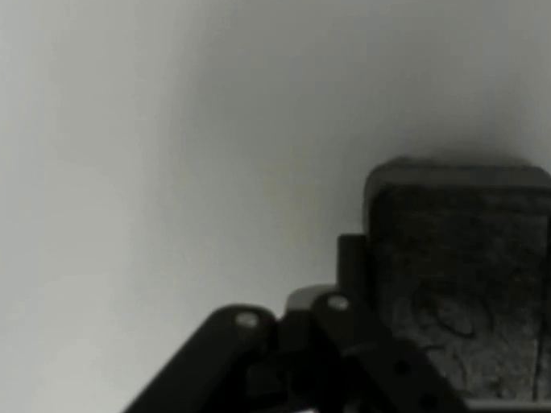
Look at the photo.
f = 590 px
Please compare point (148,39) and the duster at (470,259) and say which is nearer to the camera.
the duster at (470,259)
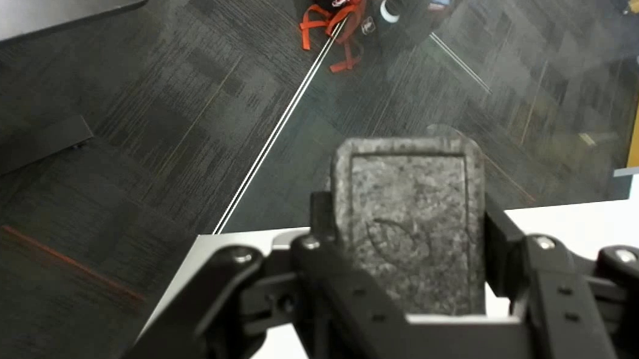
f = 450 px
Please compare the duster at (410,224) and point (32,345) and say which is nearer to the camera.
the duster at (410,224)
